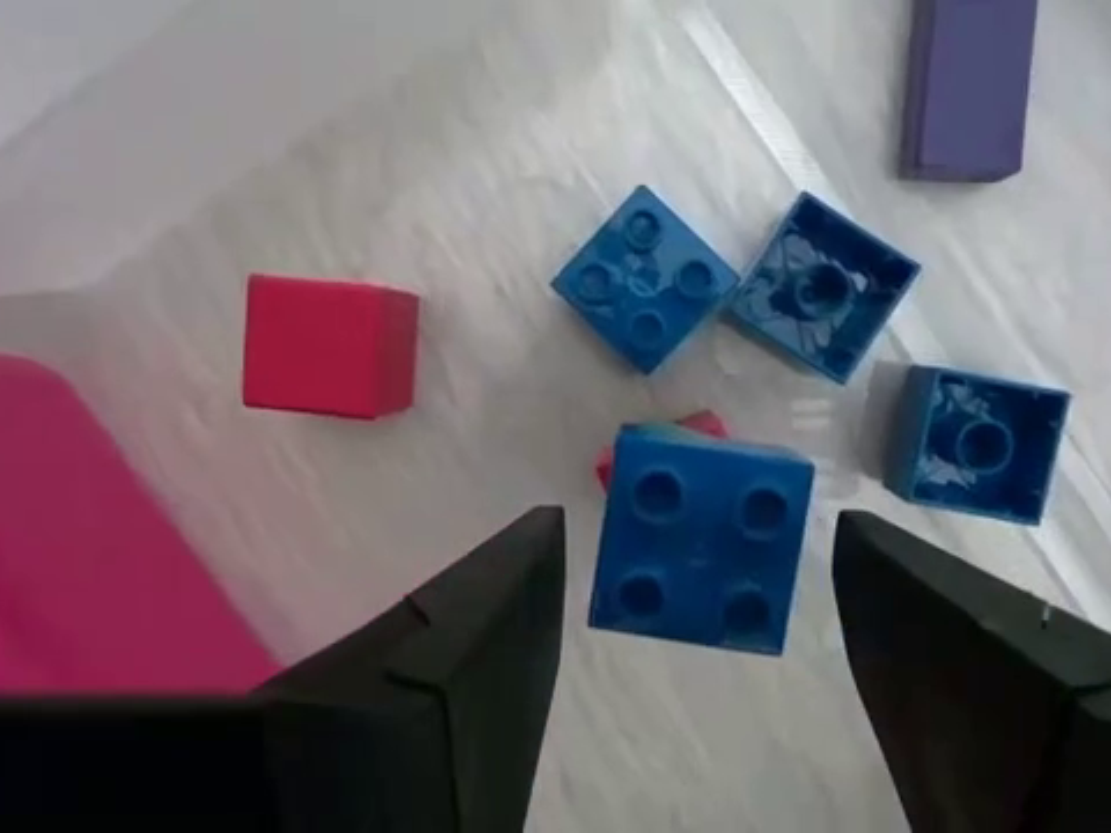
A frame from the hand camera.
Which horizontal direction in the frame leads the red cube located at [334, 332] to the blue four-stud square block located at [709, 496]?
Right.
Judging by the image, which way, down or up, should the blue four-stud square block located at [709, 496] go to reach the red cube located at [334, 332]?
Up.
Is the width of the blue four-stud square block located at [709, 496] smaller than 0.01 m? True or false?
False.
